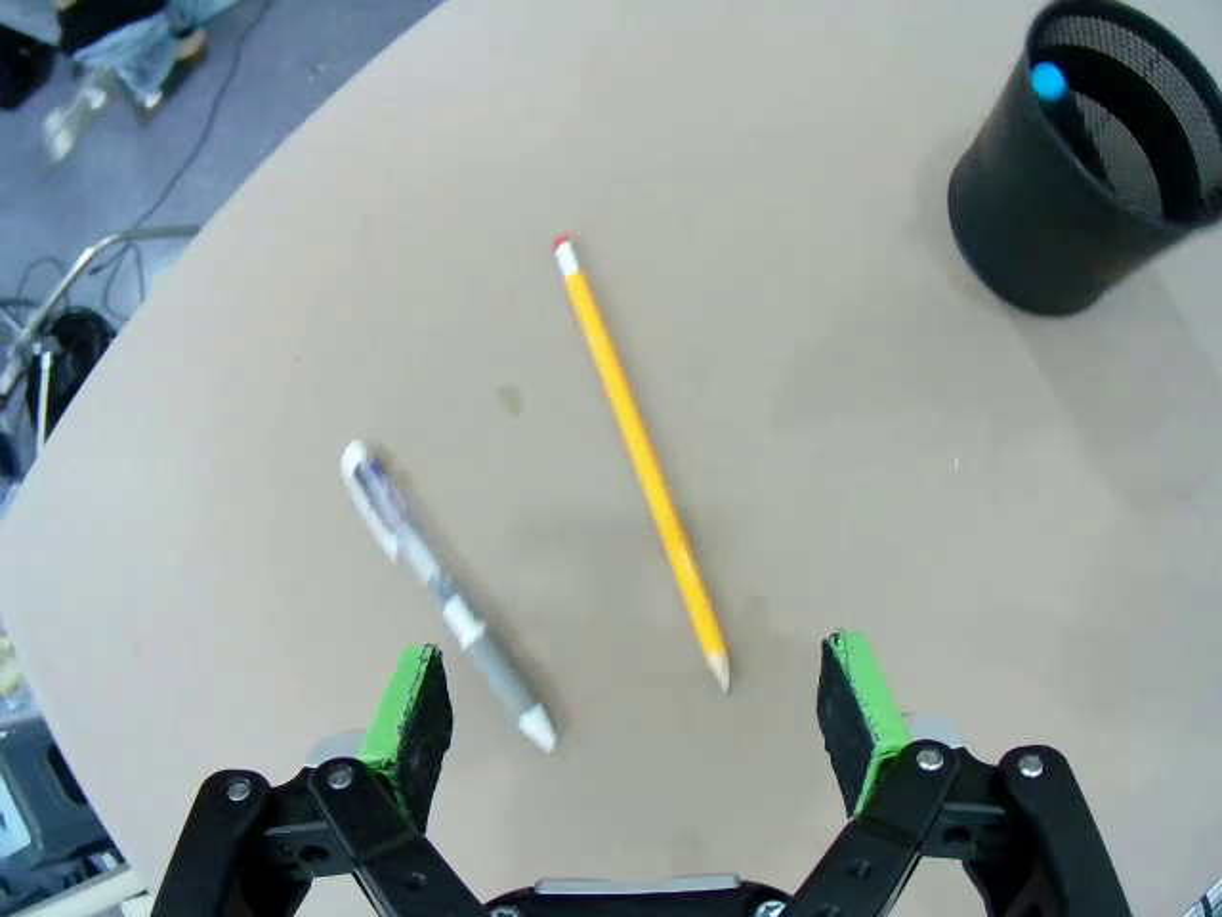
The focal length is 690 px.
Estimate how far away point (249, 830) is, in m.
0.08
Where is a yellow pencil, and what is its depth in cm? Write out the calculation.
Location: (596, 333)
Edges: (560, 238), (729, 687)
Span in pixels = sqrt((729 - 560)^2 + (687 - 238)^2) = 480 px
True span ≈ 18.2 cm
Depth = focal length * true span / span in pixels = 690 * 18.2 / 480 = 26.2 cm
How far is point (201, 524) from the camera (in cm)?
29.4
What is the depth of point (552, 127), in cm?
27.1
